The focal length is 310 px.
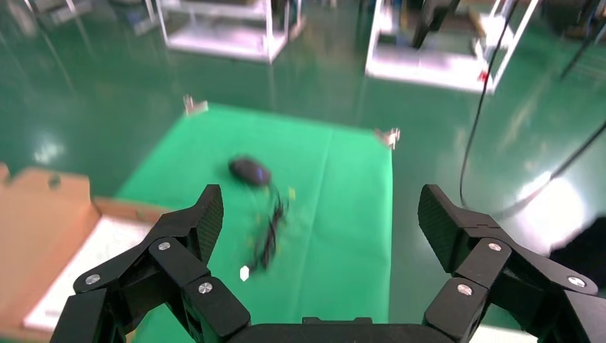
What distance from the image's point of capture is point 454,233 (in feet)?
0.402

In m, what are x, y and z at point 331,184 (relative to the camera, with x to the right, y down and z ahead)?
(0.064, 0.022, 0.714)

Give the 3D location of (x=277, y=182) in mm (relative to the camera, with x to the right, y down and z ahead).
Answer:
(-59, 16, 710)

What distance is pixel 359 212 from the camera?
2.177 feet

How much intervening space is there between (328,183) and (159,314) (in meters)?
0.417

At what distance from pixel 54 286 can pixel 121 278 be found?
0.579 metres

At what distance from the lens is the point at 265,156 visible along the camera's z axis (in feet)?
2.508

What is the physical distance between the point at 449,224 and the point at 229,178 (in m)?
0.627

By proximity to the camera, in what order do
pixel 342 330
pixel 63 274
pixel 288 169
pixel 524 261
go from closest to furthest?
pixel 342 330 < pixel 524 261 < pixel 63 274 < pixel 288 169

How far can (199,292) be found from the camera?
8.5cm

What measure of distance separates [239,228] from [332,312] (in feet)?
0.785

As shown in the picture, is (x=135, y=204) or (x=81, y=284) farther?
(x=135, y=204)

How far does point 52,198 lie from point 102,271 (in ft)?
2.279

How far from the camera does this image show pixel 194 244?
121mm

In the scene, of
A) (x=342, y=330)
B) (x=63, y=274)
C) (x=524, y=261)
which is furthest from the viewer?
(x=63, y=274)

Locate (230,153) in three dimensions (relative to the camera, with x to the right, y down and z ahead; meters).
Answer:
(-0.180, -0.053, 0.766)

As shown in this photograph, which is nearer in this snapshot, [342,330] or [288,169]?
[342,330]

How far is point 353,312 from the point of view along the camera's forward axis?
0.519 meters

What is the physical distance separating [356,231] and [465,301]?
1.837 feet

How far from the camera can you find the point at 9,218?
59.0cm

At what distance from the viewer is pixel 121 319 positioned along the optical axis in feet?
0.314

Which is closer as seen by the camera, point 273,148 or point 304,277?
point 304,277

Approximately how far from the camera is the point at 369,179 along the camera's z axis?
73.3cm
